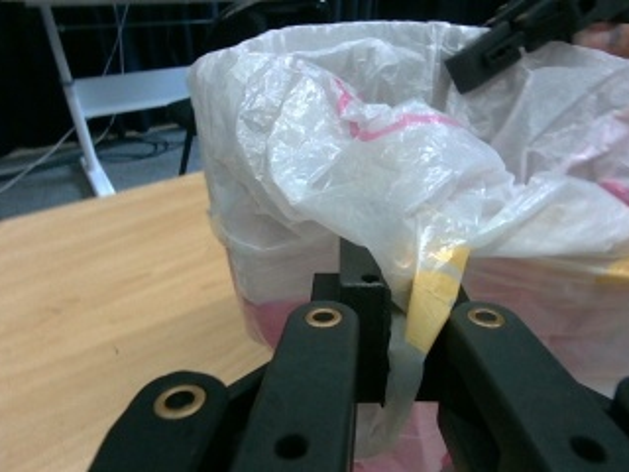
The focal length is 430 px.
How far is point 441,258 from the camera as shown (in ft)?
0.286

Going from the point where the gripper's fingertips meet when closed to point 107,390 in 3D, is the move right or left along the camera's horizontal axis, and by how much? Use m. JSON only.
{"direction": "left", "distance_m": 0.184}

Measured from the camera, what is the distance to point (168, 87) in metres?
1.883

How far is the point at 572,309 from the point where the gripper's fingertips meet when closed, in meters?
0.065

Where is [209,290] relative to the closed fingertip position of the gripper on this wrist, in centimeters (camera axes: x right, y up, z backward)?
(-12.5, -4.9, -34.0)

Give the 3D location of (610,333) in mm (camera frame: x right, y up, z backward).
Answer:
(95, -31, -131)

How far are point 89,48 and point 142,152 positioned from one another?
480mm

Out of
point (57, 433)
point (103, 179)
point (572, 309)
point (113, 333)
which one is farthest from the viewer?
point (103, 179)

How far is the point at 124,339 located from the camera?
0.397m

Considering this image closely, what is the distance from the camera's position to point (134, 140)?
2.199 metres

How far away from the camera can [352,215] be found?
104mm

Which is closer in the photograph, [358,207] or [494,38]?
[358,207]

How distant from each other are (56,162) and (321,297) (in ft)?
7.264

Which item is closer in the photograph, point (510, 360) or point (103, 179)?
point (510, 360)

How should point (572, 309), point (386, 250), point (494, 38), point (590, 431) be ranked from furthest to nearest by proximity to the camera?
1. point (494, 38)
2. point (572, 309)
3. point (386, 250)
4. point (590, 431)

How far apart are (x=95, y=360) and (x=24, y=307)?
110mm

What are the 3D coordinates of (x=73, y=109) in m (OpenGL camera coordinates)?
(-0.938, 0.496, -1.718)

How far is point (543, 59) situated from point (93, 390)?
1.327 feet

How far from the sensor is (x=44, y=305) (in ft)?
1.413

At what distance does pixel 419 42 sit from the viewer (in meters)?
0.259

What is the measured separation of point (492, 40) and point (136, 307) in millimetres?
383

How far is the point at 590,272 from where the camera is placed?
0.355ft

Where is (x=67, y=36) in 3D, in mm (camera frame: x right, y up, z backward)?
(-998, 810, -1783)

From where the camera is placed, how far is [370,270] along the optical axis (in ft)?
0.281

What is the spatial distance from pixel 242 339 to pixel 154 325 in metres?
0.086

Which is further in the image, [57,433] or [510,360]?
[57,433]

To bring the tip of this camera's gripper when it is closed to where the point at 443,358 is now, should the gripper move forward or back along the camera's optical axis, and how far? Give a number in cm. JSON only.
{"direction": "back", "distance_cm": 3.4}
